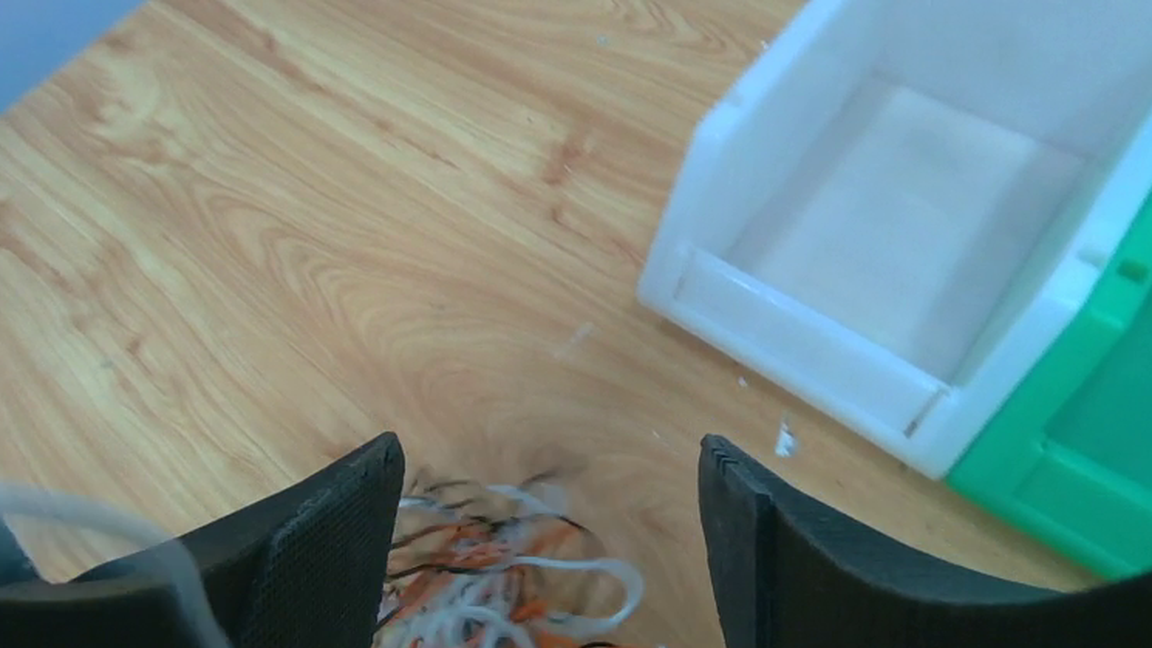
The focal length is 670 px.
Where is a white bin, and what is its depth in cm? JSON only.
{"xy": [928, 155], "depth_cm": 28.7}
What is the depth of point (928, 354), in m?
0.252
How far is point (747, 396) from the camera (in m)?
0.258
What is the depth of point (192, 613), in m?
0.067
